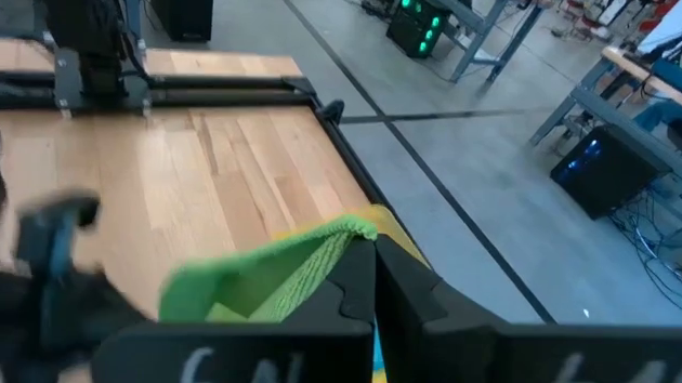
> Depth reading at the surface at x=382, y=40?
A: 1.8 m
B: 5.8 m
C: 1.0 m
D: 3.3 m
D
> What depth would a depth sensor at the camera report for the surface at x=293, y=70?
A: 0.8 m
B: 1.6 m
A
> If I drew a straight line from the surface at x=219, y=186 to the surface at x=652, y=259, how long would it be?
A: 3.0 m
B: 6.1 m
A
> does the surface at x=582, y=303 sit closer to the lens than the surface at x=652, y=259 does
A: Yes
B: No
A
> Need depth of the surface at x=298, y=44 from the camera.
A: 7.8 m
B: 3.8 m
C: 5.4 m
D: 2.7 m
D
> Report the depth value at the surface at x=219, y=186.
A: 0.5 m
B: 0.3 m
A
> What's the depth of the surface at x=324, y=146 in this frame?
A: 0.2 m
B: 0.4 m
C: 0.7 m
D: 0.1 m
C
